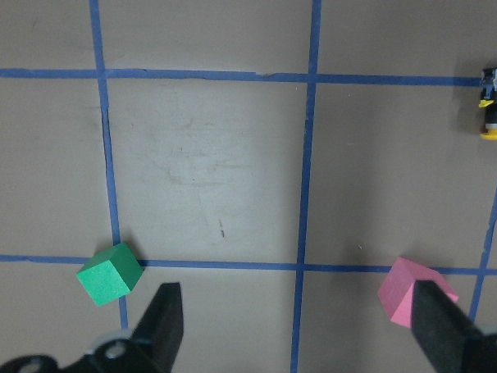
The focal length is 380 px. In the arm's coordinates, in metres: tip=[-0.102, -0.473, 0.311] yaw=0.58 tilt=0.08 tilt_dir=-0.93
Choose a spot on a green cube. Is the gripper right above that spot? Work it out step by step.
Green cube: at (110, 275)
Where the gripper would land: (282, 153)
Error right in the image: about -0.204 m
Error up in the image: about -0.133 m
Image right, in the arm's axes = (cos(yaw), sin(yaw)) = (cos(0.58), sin(0.58)) = (0.836, 0.548)
Image up, in the arm's axes = (-sin(yaw), cos(yaw)) = (-0.548, 0.836)
Move = error right * image right + error up * image up = -0.204 * (0.836, 0.548) + (-0.133) * (-0.548, 0.836) = (-0.098, -0.223) m
New position = tip + move = (-0.102, -0.473) + (-0.098, -0.223) = (-0.200, -0.696) m
Length of the move = sqrt((-0.098)^2 + (-0.223)^2) = 0.244 m
Lined up (within 0.02 m)? 0.244 >= 0.02, so no
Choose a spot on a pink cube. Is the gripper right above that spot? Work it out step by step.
Pink cube: at (396, 291)
Where the gripper would land: (282, 153)
Error right in the image: about 0.137 m
Error up in the image: about -0.167 m
Image right, in the arm's axes = (cos(yaw), sin(yaw)) = (cos(0.58), sin(0.58)) = (0.836, 0.548)
Image up, in the arm's axes = (-sin(yaw), cos(yaw)) = (-0.548, 0.836)
Move = error right * image right + error up * image up = 0.137 * (0.836, 0.548) + (-0.167) * (-0.548, 0.836) = (0.206, -0.065) m
New position = tip + move = (-0.102, -0.473) + (0.206, -0.065) = (0.104, -0.538) m
Length of the move = sqrt(0.206^2 + (-0.065)^2) = 0.216 m
Lined up (within 0.02 m)? 0.216 >= 0.02, so no
